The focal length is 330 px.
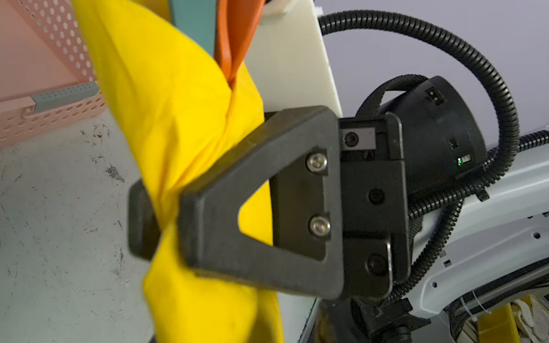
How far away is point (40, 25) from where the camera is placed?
0.459 metres

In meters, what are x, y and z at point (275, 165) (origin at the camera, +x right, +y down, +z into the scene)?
(0.000, -0.002, 0.090)

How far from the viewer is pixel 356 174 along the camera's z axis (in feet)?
0.458

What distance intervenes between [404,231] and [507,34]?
59.2 cm

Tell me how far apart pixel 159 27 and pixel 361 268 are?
107 millimetres

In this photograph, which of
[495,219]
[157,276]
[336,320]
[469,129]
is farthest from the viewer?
[495,219]

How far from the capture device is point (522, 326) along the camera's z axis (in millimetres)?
762

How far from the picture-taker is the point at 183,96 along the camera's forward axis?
7.1cm

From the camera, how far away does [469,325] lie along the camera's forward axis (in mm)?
796

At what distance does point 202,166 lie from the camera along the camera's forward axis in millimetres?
76

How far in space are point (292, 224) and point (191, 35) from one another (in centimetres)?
6.7

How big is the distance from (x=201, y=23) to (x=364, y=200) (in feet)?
0.303

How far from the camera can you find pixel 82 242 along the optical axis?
359 millimetres

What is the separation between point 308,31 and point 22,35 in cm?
52.4

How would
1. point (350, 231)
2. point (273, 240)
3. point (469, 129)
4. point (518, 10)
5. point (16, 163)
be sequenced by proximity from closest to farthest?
point (273, 240) < point (350, 231) < point (469, 129) < point (16, 163) < point (518, 10)

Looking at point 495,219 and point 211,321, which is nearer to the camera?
point 211,321

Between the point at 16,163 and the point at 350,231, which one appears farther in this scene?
the point at 16,163

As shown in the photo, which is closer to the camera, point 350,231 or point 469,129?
point 350,231

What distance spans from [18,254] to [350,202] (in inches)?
13.23

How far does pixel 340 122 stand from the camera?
0.143 meters

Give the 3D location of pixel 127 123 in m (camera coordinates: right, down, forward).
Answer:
(-0.032, -0.010, 0.069)

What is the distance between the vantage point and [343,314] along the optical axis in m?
0.471

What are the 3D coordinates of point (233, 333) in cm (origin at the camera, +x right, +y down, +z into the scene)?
(-1.0, 3.4, 7.9)
